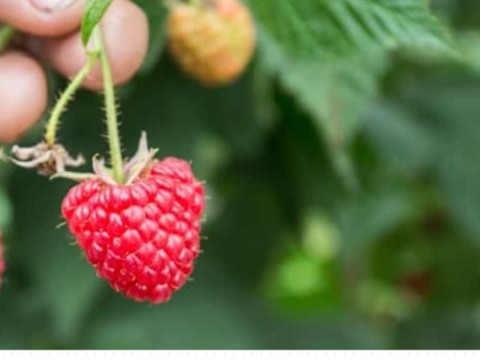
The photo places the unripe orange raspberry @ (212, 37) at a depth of 34 centimetres.
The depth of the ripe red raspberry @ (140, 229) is 25 centimetres.
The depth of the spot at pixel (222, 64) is 34 centimetres.
